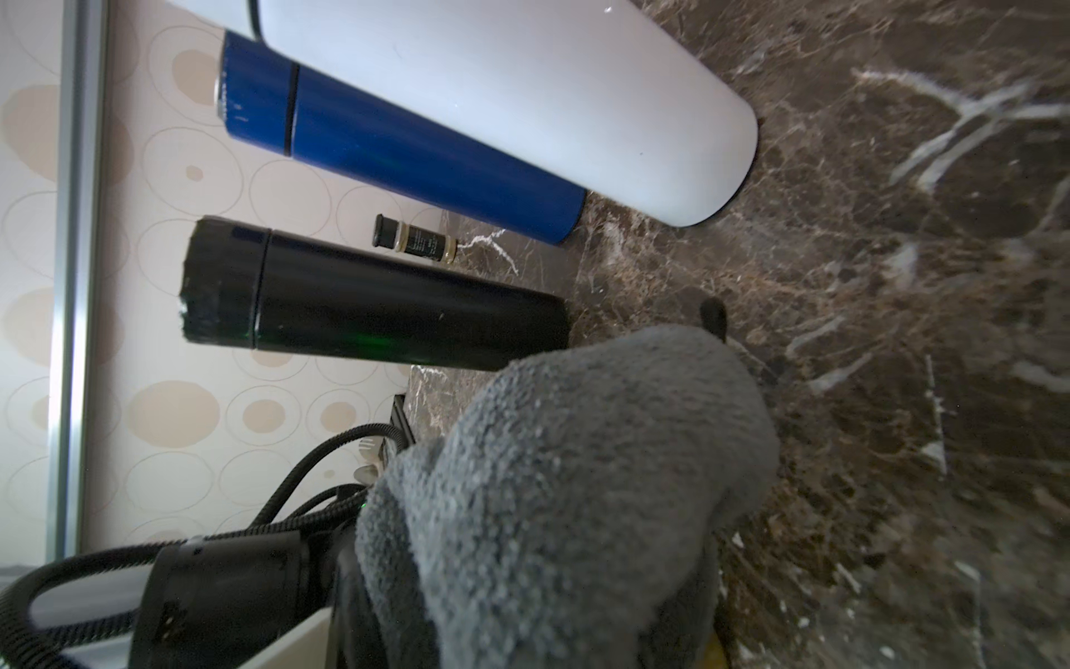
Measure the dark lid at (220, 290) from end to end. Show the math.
Actual size ~ 5.8 cm
Edge pixels: (213, 343), (231, 221)
Size in pixels = sqrt((231 - 213)**2 + (343 - 221)**2) = 123 px
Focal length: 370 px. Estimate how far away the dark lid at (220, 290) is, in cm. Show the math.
Depth = focal length * actual size / size in pixels = 370 * 5.8 / 123 = 17.4 cm
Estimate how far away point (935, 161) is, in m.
0.126
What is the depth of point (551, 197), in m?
0.274
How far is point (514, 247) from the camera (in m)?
0.380
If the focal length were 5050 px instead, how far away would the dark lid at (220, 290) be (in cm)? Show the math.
Depth = focal length * actual size / size in pixels = 5050 * 5.8 / 123 = 238.1 cm
